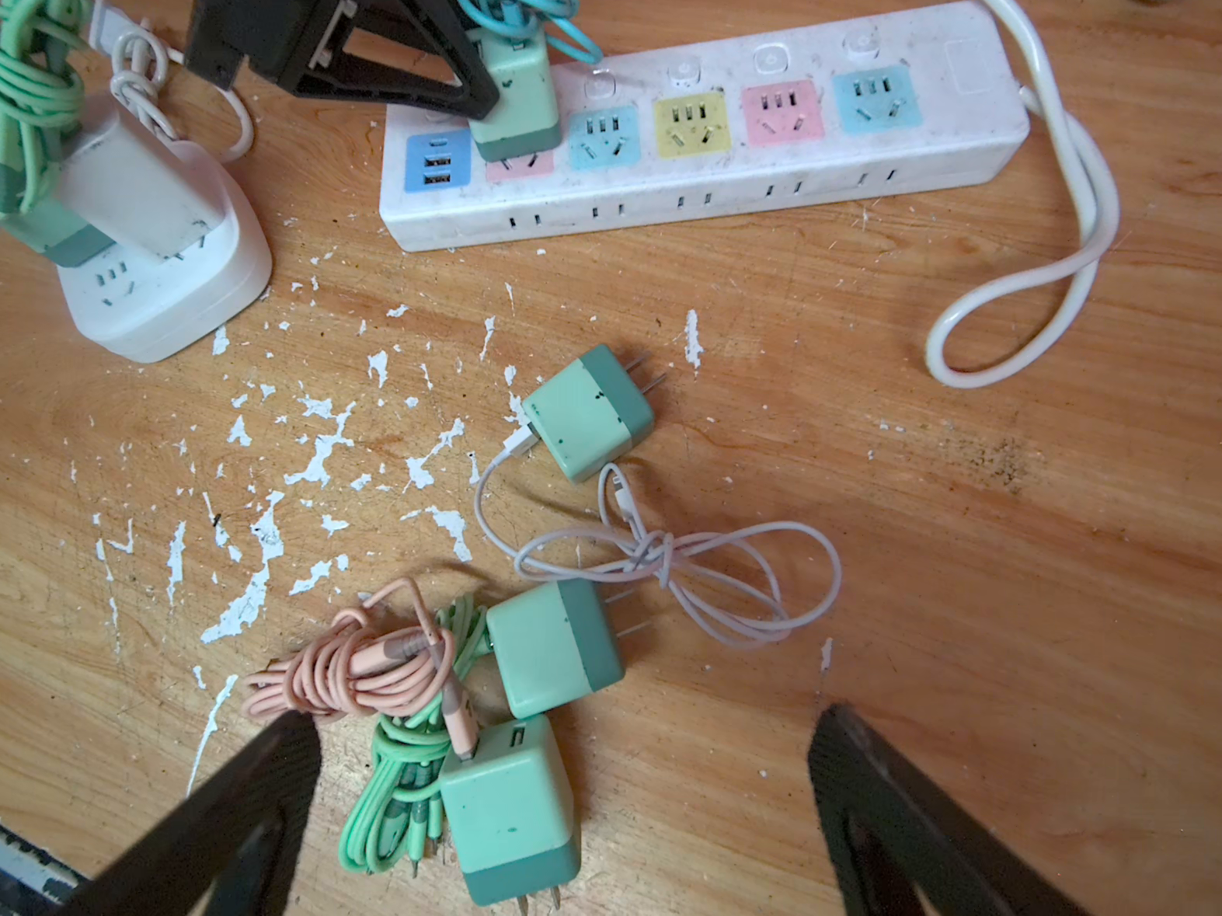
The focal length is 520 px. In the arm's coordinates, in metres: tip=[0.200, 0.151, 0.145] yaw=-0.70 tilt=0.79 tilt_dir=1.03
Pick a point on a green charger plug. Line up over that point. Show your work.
Green charger plug: at (507, 794)
Spot straight below the gripper: (605, 671)
Error right in the picture: about -0.034 m
Error up in the picture: about -0.035 m
Picture right, in the arm's axes = (cos(yaw), sin(yaw)) = (cos(-0.70), sin(-0.70)) = (0.765, -0.644)
Picture up, in the arm's axes = (-sin(yaw), cos(yaw)) = (0.644, 0.765)
Move = error right * picture right + error up * picture up = -0.034 * (0.765, -0.644) + (-0.035) * (0.644, 0.765) = (-0.049, -0.005) m
Goal = tip + move = (0.200, 0.151) + (-0.049, -0.005) = (0.151, 0.146) m
Length of the move = sqrt((-0.049)^2 + (-0.005)^2) = 0.049 m
Lined up before the move (within 0.02 m)? 0.049 >= 0.02, so no
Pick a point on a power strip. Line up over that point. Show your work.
Power strip: at (865, 108)
Spot straight below the gripper: (605, 671)
Error right in the picture: about 0.129 m
Error up in the picture: about 0.226 m
Picture right, in the arm's axes = (cos(yaw), sin(yaw)) = (cos(-0.70), sin(-0.70)) = (0.765, -0.644)
Picture up, in the arm's axes = (-sin(yaw), cos(yaw)) = (0.644, 0.765)
Move = error right * picture right + error up * picture up = 0.129 * (0.765, -0.644) + 0.226 * (0.644, 0.765) = (0.244, 0.090) m
Goal = tip + move = (0.200, 0.151) + (0.244, 0.090) = (0.444, 0.241) m
Length of the move = sqrt(0.244^2 + 0.090^2) = 0.260 m
Lined up before the move (within 0.02 m)? 0.260 >= 0.02, so no
